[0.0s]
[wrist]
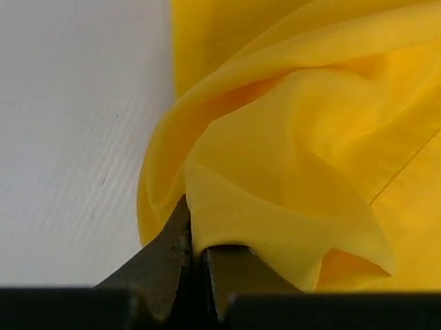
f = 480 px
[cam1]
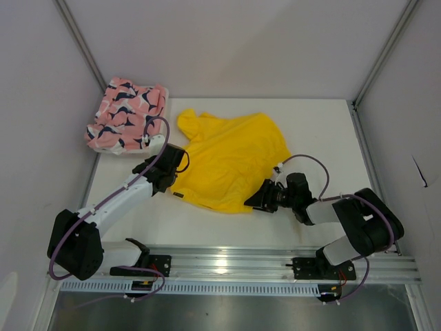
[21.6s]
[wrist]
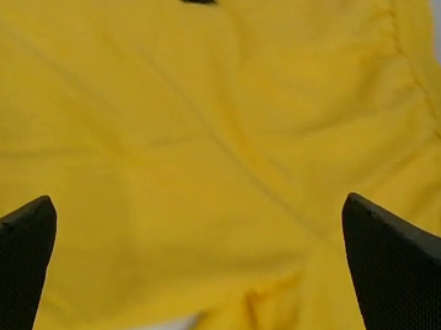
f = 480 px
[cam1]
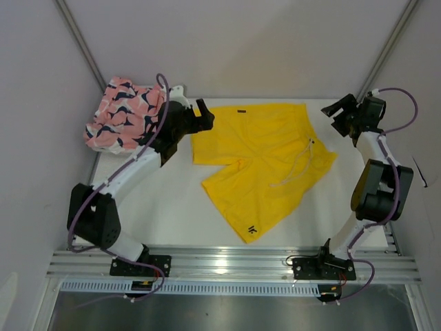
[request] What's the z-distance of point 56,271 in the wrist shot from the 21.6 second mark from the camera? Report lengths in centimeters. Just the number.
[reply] 33.6
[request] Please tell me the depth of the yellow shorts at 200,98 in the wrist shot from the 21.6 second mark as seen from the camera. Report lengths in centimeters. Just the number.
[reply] 42.6
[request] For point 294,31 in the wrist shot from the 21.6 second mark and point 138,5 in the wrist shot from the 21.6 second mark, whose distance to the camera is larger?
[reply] point 294,31 in the wrist shot from the 21.6 second mark
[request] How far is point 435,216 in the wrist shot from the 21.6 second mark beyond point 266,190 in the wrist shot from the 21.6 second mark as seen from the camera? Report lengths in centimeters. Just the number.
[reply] 7.4
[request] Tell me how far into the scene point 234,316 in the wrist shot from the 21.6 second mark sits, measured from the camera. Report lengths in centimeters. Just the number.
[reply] 37.8
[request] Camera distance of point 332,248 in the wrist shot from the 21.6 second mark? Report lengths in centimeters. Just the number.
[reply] 43.4
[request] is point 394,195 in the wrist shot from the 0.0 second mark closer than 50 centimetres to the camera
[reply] yes
